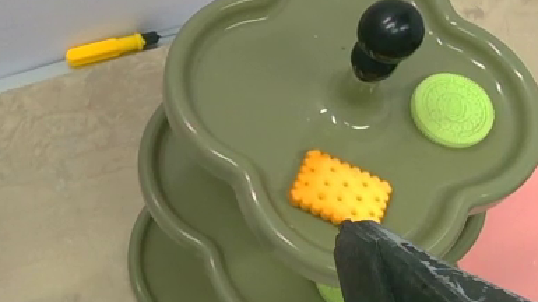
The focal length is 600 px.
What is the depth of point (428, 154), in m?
0.318
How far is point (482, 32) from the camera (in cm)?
34.2
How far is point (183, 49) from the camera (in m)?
0.329
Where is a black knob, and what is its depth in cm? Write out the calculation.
Position in the image: (391, 30)
Edges: (352, 65), (414, 7)
Apparent size = √((414 − 352)² + (65 − 7)²) = 85 px
Actual size ≈ 4.0 cm
Depth = focal length × actual size ÷ apparent size = 600 × 4.0 ÷ 85 = 28.2 cm
